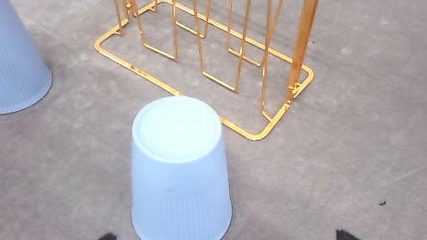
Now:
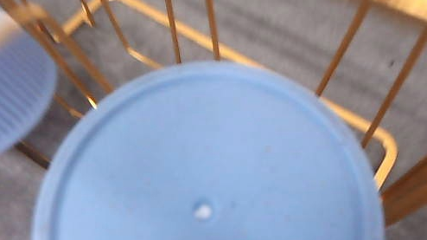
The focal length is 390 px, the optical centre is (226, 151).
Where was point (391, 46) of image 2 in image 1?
[313, 36]
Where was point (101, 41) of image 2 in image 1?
[159, 20]
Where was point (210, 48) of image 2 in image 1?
[219, 28]
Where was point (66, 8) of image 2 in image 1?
[139, 4]
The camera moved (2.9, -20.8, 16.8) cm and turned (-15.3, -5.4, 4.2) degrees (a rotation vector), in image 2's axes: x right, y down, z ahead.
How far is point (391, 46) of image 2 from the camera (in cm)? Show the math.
Match in image 1: (313, 36)
Lens distortion: small
Corrected for the turn = (313, 36) rotated by (15.3, 5.4, -4.2) degrees = (353, -104)
Parallax in y = -104 − 46 = -150 px
Pixels from centre = -104 − 151 = -255 px
Depth = (focal length × move down − pixels from centre × move ahead) ÷ parallax = (390 × (-20.8) − (-255) × 16.8) ÷ (-150) = (-8112 − (-4284)) ÷ (-150) = -3828 ÷ (-150) = 25.5 cm
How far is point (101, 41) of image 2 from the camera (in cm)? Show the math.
Match in image 1: (159, 20)
Lens distortion: small
Corrected for the turn = (159, 20) rotated by (15.3, 5.4, -4.2) degrees = (175, -103)
Parallax in y = -103 − 41 = -144 px
Pixels from centre = -103 − 151 = -254 px
Depth = (focal length × move down − pixels from centre × move ahead) ÷ parallax = (390 × (-20.8) − (-254) × 16.8) ÷ (-144) = (-8112 − (-4267.2)) ÷ (-144) = -3844.8 ÷ (-144) = 26.7 cm
